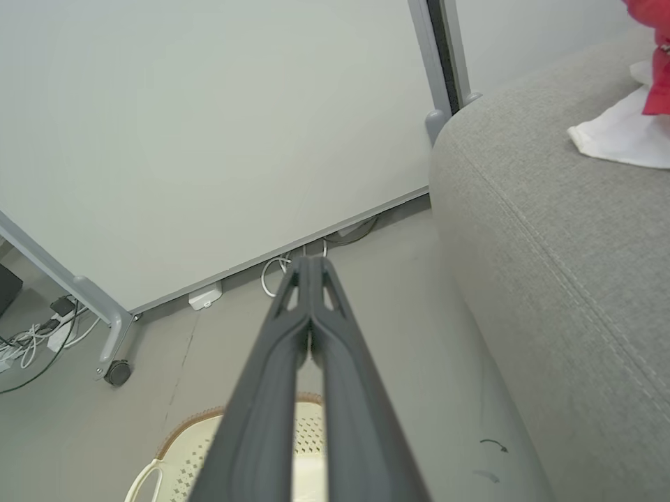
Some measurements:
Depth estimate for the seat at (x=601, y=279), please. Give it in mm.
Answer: 206 millimeters.
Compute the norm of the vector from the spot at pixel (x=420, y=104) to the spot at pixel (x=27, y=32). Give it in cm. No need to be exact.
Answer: The distance is about 71 centimeters.
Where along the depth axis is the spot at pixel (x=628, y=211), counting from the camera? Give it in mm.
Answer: The spot at pixel (x=628, y=211) sits about 217 millimeters away.
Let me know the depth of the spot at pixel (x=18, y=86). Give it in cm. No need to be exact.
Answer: Its depth is about 56 centimeters.
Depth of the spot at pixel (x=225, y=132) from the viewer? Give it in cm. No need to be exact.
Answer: Estimated at 67 centimeters.
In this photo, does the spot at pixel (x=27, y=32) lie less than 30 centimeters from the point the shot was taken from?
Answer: no
